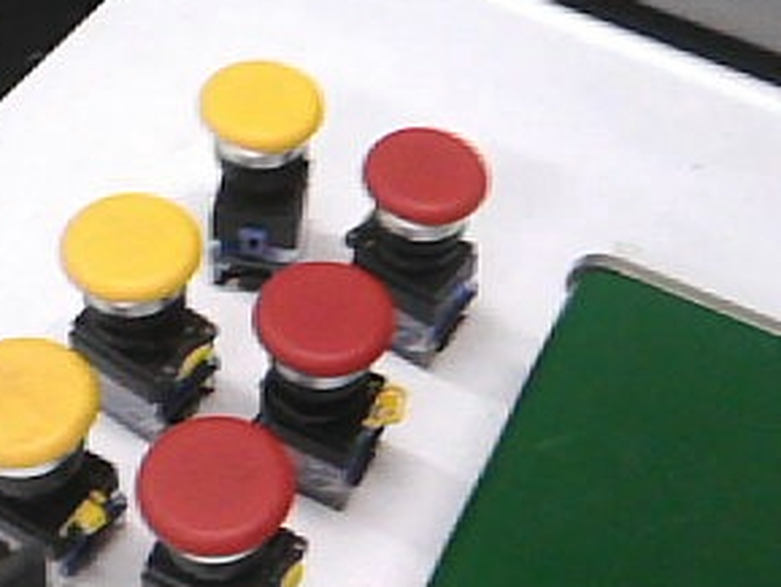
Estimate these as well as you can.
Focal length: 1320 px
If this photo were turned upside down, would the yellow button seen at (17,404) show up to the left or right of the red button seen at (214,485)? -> right
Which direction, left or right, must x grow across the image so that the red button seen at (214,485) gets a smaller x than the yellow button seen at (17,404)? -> left
